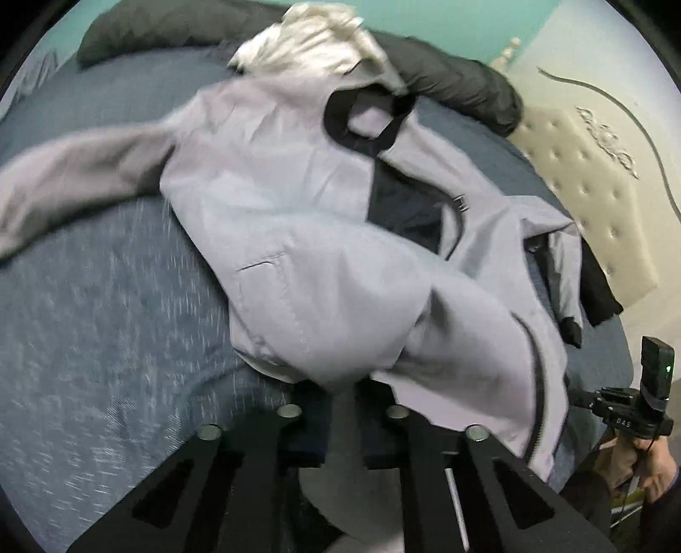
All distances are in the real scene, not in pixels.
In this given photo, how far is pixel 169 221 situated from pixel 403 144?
361 millimetres

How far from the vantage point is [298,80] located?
0.302 metres

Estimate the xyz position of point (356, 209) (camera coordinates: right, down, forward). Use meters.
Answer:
(0.015, -0.079, 0.256)

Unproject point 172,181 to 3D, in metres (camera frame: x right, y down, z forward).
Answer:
(-0.137, -0.086, 0.167)

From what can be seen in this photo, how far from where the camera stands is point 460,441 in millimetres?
64

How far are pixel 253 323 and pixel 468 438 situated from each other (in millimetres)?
114

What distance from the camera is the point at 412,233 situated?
0.278 metres

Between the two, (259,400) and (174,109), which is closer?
(259,400)

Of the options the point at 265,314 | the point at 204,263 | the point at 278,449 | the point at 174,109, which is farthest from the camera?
the point at 174,109

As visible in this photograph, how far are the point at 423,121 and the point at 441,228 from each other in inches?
20.45

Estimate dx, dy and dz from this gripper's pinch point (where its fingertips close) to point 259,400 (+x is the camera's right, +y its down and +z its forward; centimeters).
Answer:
(-5.3, 3.9, 2.4)

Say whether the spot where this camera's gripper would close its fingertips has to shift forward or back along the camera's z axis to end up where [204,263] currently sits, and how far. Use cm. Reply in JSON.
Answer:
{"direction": "forward", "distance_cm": 6.1}

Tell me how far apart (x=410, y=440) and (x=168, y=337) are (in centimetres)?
17.0

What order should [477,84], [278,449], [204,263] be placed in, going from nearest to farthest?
[278,449] → [204,263] → [477,84]

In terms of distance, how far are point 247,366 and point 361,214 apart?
6.99 inches

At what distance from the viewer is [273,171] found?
23.2 centimetres

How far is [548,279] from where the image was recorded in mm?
370

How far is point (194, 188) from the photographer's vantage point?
6.66 inches

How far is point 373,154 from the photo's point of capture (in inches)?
13.16

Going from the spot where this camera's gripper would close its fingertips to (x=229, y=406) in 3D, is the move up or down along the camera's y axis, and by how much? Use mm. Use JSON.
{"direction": "down", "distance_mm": 42}

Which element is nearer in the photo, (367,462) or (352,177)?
(367,462)

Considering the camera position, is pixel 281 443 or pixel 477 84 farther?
pixel 477 84

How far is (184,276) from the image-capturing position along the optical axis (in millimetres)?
180

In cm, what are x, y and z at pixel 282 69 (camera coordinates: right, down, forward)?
(-11.0, -40.4, 35.2)

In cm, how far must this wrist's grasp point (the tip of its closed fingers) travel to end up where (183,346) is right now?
11.5

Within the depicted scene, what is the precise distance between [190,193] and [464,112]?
1136 millimetres

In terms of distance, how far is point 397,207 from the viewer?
0.934ft
